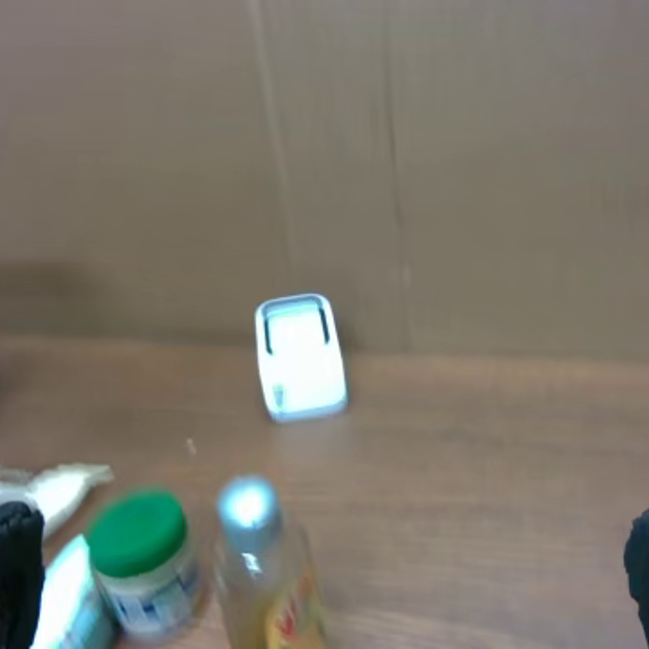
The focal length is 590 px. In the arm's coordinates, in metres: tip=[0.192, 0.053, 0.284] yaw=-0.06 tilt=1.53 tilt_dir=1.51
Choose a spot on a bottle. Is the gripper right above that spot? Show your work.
Bottle: pixel (265, 570)
Spot straight below the gripper: below the image
Error right in the image ≈ -0.066 m
Error up in the image ≈ 0.147 m
Image right, in the arm's axes = (cos(yaw), sin(yaw)) = (cos(-0.06), sin(-0.06)) = (0.998, -0.060)
Image up, in the arm's axes = (-sin(yaw), cos(yaw)) = (0.060, 0.998)
Move = error right × image right + error up × image up = -0.066 × (0.998, -0.060) + 0.147 × (0.060, 0.998) = (-0.057, 0.151) m
Target = tip + move = (0.192, 0.053) + (-0.057, 0.151) = (0.135, 0.204) m
Distance to move = √((-0.057)² + 0.151²) = 0.161 m
Lined up (within 0.02 m)? 0.161 ≥ 0.02, so no
